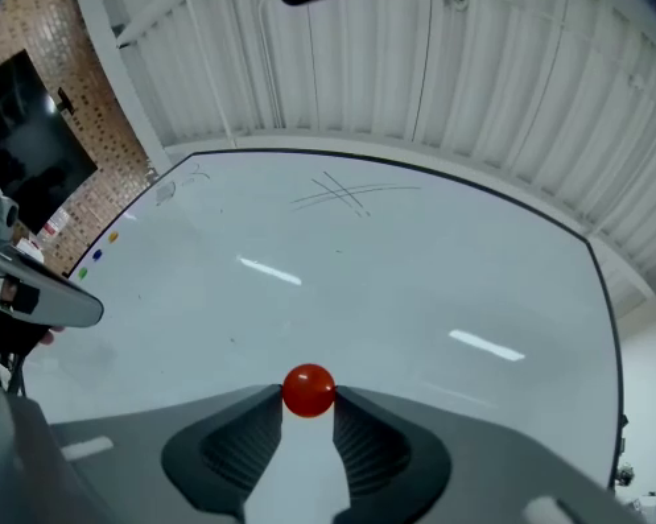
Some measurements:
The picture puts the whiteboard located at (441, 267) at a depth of 31 centimetres.
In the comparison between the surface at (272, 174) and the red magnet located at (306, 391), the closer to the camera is the red magnet located at (306, 391).
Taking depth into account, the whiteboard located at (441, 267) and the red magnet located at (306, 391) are 30 centimetres apart.
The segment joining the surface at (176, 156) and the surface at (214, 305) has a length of 364 centimetres.
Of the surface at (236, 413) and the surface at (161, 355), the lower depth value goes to the surface at (236, 413).
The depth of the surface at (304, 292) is 29 centimetres.
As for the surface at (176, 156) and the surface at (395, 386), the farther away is the surface at (176, 156).
